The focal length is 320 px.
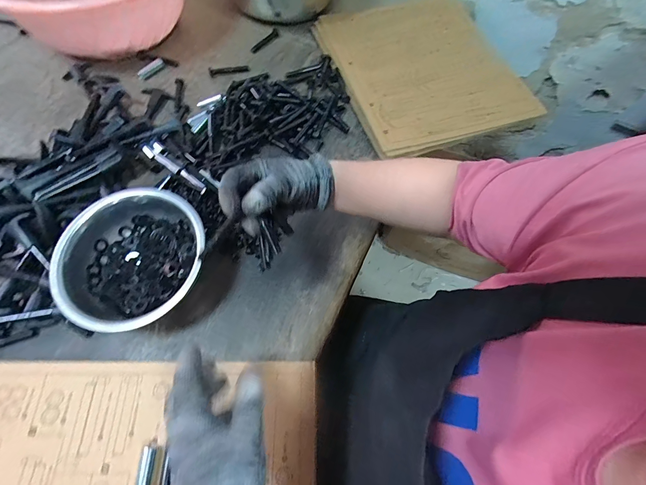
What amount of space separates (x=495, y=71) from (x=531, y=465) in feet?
2.225

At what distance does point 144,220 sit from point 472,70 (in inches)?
25.52

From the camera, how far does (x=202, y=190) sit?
0.457 m

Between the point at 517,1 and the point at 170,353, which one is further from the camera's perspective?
the point at 517,1

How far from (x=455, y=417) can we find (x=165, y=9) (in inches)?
31.14

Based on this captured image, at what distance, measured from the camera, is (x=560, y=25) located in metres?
0.760

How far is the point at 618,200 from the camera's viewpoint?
183 millimetres

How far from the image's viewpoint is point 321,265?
1.468 feet

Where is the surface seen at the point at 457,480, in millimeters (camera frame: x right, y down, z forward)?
(80, 142, 189)

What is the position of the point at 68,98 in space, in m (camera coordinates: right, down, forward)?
(-0.466, -0.264, 0.580)

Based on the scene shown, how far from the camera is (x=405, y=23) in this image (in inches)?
26.41

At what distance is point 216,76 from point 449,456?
0.686 meters

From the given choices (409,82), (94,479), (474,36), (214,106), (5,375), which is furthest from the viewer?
(474,36)

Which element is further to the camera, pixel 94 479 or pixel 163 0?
pixel 163 0

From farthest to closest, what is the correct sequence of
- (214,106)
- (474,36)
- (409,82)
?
(474,36), (409,82), (214,106)

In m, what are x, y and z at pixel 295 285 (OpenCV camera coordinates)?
(-0.037, 0.059, 0.432)

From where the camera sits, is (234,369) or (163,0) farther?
(163,0)

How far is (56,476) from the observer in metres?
0.323

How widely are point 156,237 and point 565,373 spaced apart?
0.462 metres

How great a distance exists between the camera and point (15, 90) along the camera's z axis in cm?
59.2

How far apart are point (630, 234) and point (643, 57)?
37.24 inches

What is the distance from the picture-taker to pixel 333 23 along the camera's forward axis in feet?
2.178

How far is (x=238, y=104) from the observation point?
545 mm
